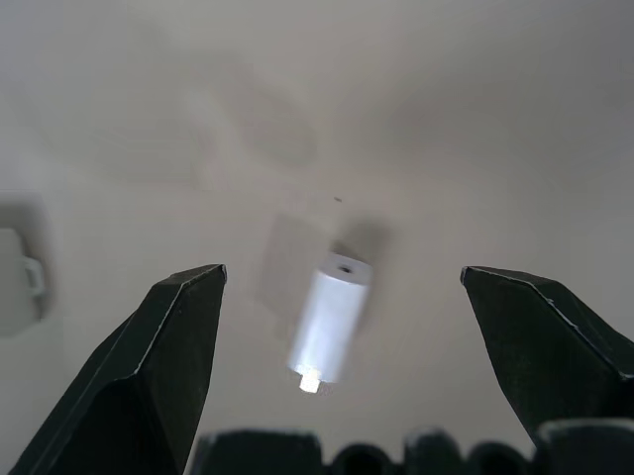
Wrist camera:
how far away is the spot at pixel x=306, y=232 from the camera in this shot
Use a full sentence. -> The camera is separated from the spot at pixel x=306, y=232 by 20.3 cm.
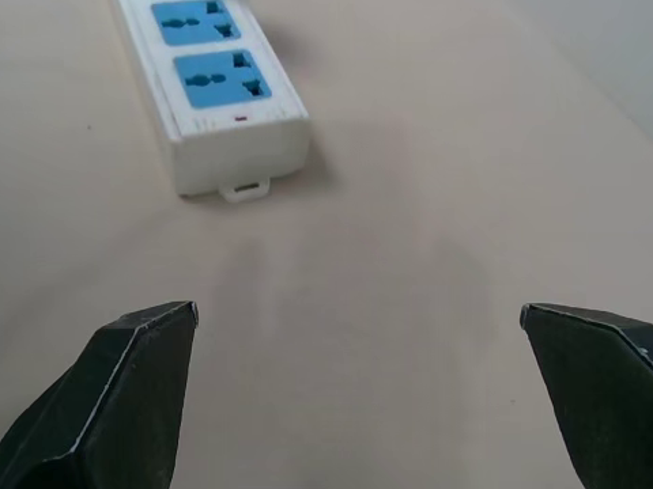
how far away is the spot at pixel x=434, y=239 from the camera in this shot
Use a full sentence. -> The camera is separated from the spot at pixel x=434, y=239 by 24.4 cm.
